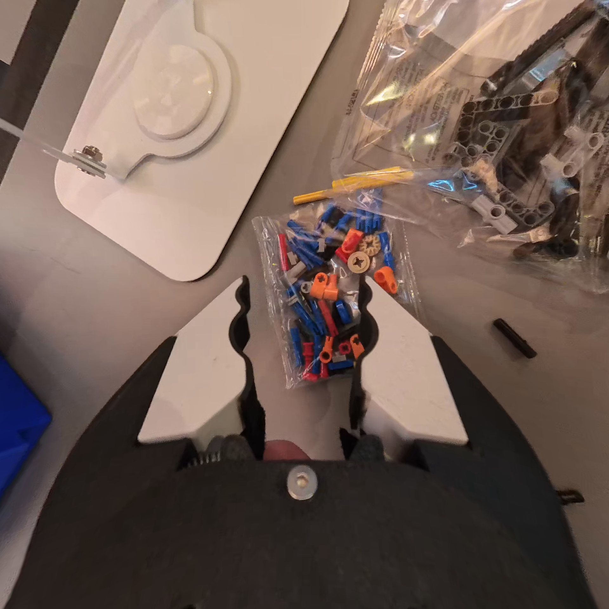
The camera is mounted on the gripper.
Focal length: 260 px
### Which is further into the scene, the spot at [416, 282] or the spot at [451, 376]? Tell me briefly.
The spot at [416, 282] is further.

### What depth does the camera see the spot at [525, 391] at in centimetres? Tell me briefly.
I'd say 13.6 centimeters.

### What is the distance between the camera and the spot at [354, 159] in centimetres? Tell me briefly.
I'd estimate 15.7 centimeters.

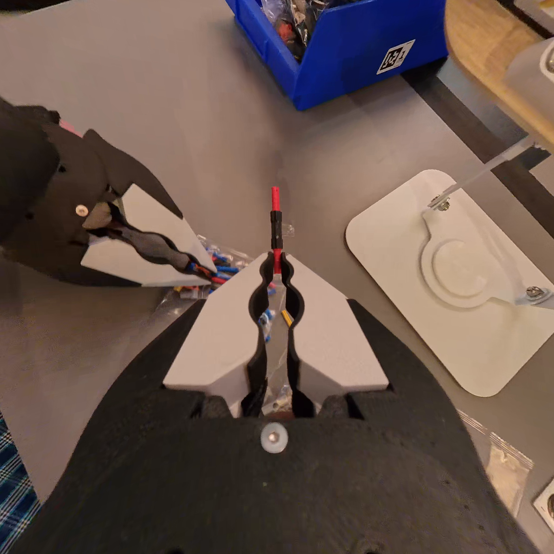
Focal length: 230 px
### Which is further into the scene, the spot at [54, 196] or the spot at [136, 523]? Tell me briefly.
The spot at [54, 196] is further.

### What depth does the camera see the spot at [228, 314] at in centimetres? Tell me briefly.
I'd say 8.6 centimeters.

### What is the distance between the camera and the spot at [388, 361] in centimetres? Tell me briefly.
I'd estimate 7.0 centimeters.

